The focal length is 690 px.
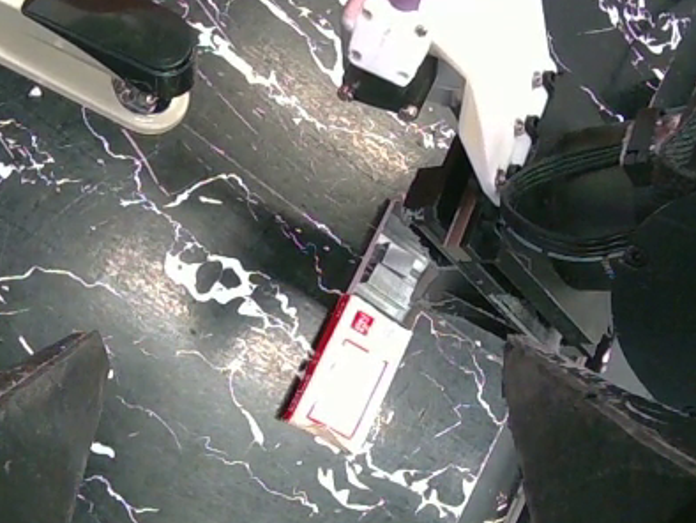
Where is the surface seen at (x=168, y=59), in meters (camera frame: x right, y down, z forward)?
(-0.068, -0.077, 0.257)

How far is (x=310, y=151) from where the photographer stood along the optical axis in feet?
1.131

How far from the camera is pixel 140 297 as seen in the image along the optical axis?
30.4cm

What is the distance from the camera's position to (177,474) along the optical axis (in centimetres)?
30.5

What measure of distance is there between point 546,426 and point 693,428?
0.096ft

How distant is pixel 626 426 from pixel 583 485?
16mm

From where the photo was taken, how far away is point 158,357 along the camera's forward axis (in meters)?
0.305

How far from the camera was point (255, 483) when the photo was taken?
32.0cm

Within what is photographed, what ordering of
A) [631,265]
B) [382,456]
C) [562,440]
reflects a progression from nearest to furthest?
[562,440] → [631,265] → [382,456]

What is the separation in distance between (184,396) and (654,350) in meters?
0.221

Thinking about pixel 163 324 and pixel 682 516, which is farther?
pixel 163 324

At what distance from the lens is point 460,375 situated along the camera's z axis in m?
0.373

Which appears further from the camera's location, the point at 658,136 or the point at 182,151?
the point at 182,151

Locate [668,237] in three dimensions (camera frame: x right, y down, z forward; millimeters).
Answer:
(59, -4, 131)

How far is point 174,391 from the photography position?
307mm

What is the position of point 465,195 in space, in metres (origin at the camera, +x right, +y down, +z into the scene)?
(0.037, -0.021, 0.223)

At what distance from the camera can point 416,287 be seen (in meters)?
0.337

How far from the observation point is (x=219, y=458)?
1.029 feet

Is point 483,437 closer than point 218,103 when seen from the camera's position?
No

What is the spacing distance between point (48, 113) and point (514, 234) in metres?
0.205

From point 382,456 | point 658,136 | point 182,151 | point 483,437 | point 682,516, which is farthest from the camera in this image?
point 483,437

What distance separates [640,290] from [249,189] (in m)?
0.222

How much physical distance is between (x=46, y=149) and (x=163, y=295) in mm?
82
